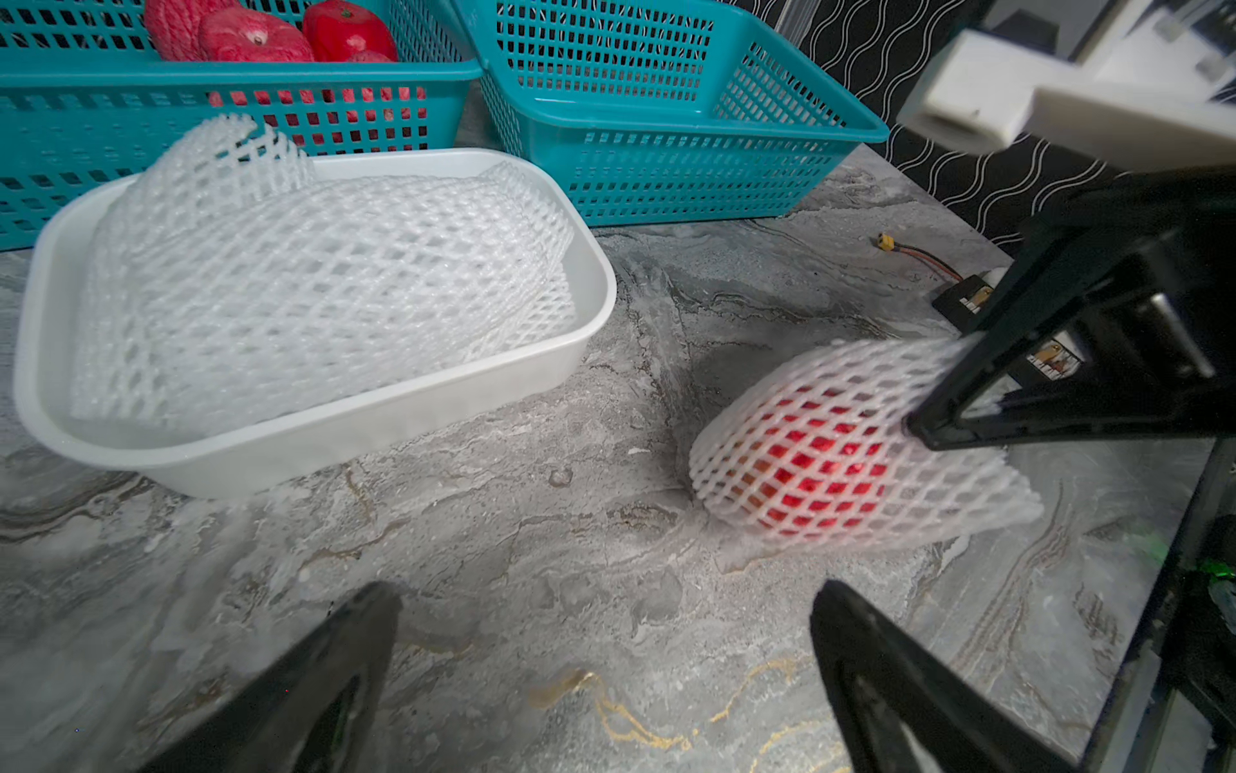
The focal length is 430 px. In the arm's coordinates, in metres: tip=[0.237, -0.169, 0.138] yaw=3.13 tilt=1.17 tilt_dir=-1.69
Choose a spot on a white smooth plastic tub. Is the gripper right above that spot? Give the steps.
White smooth plastic tub: at (238, 462)
Where the gripper would land: (541, 678)
Offset right in the image: about -0.130 m
Offset up in the image: about 0.060 m
Image right, in the arm's axes = (cos(yaw), sin(yaw)) = (cos(3.13), sin(3.13)) = (-1.000, 0.012)
Image up, in the arm's axes = (-sin(yaw), cos(yaw)) = (-0.012, -1.000)
Move = offset right * image right + offset up * image up = -0.130 * (-1.000, 0.012) + 0.060 * (-0.012, -1.000) = (0.129, -0.062) m
Goal = tip + move = (0.237, -0.169) + (0.129, -0.062) = (0.366, -0.231) m
Length of the move = sqrt(0.129^2 + (-0.062)^2) = 0.143 m
Lined up (within 0.02 m)? 0.143 >= 0.02, so no
